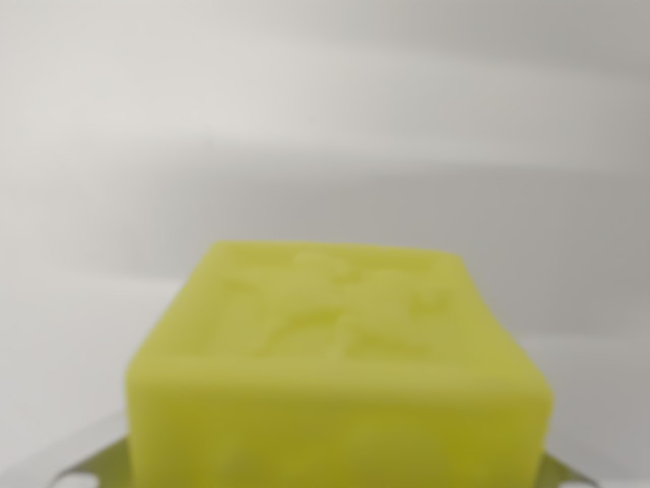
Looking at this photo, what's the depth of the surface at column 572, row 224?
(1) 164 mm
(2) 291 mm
1
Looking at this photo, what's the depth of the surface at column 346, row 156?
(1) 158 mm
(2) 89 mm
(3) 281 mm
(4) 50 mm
1
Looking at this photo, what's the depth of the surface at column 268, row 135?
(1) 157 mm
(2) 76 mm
1
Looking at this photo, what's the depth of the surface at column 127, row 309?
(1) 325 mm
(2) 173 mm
2
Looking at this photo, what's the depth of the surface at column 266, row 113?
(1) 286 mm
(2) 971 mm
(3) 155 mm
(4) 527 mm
3
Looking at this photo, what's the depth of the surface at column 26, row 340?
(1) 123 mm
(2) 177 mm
2
